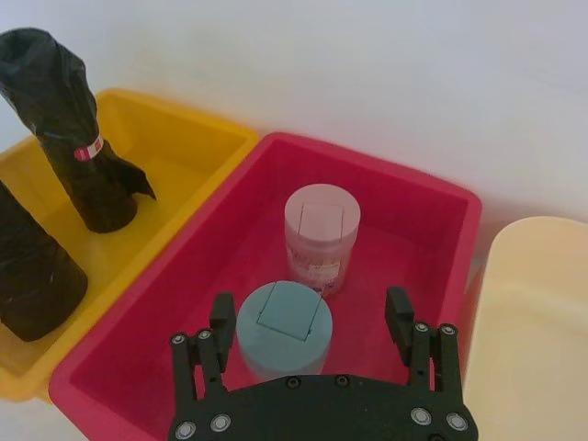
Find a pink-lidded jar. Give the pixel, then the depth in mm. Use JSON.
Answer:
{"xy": [322, 225], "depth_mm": 230}

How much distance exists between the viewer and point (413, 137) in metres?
0.272

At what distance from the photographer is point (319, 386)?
109 mm

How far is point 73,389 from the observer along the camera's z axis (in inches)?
6.95

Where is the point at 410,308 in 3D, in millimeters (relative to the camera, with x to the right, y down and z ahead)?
(50, 39, 158)

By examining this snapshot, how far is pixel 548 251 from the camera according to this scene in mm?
257

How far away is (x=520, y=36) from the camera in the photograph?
20.0 cm

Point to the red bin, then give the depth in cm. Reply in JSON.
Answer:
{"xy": [386, 197], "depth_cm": 29.5}

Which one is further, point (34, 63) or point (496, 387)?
point (496, 387)

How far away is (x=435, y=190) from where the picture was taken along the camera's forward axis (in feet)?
0.885

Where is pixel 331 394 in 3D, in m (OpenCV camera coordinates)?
(0.011, 0.051, 0.106)

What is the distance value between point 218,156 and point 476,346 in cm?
26.9

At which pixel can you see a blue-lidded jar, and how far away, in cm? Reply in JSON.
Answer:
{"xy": [283, 325], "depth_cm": 18.4}

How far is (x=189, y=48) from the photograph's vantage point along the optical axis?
0.309 metres

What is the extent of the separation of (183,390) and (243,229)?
19.2 centimetres

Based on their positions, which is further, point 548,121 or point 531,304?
point 531,304

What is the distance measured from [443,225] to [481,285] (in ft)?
0.283

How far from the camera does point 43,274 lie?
236 mm

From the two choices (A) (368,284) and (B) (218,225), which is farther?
(A) (368,284)

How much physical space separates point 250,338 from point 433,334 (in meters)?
0.086
